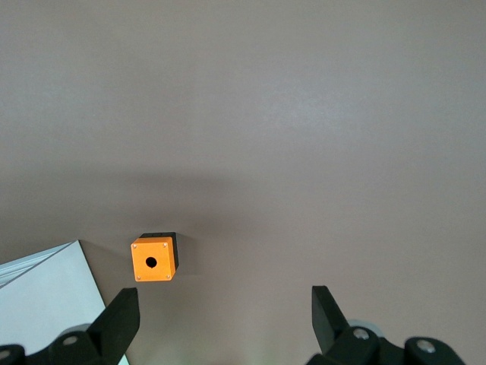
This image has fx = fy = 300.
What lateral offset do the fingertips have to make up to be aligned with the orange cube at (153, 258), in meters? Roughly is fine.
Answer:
0.16 m to the left
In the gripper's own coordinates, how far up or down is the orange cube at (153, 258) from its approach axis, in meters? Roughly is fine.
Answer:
0.13 m down
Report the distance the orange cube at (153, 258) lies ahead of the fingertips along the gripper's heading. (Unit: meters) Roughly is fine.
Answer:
0.40 m
